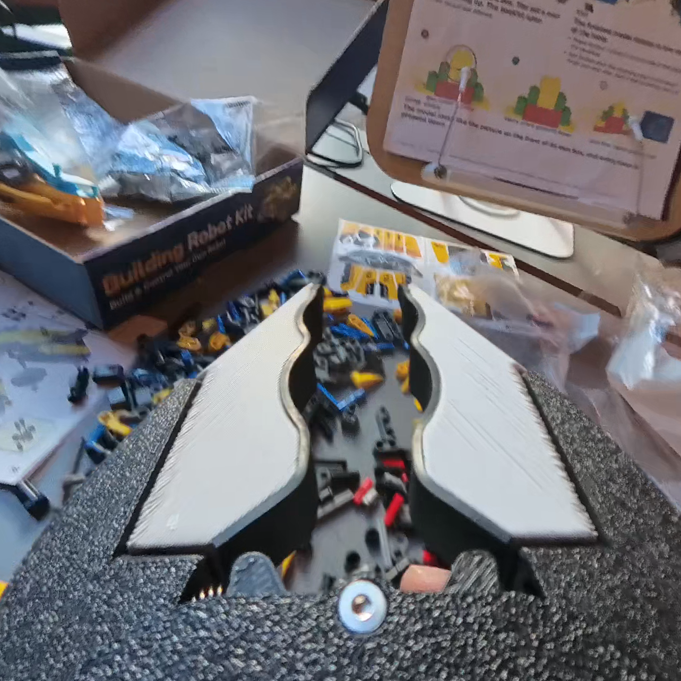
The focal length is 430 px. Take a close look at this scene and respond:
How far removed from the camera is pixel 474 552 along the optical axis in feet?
0.199

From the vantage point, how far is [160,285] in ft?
1.016

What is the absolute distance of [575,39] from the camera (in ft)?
1.210

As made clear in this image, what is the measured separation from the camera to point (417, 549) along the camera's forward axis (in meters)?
0.222

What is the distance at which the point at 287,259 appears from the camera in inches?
15.16

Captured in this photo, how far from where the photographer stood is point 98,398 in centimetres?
25.7

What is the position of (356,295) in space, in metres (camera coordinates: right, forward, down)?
(0.015, 0.364, -0.039)

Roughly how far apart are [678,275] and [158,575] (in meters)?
0.359

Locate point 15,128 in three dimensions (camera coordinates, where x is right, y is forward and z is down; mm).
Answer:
(-253, 350, -167)

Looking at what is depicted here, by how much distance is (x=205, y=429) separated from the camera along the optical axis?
0.273ft

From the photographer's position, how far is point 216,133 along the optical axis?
379 millimetres

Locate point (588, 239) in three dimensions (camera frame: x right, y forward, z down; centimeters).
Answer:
(31.0, 51.1, -12.6)

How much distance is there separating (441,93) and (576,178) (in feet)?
0.498

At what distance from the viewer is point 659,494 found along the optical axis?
2.64 inches
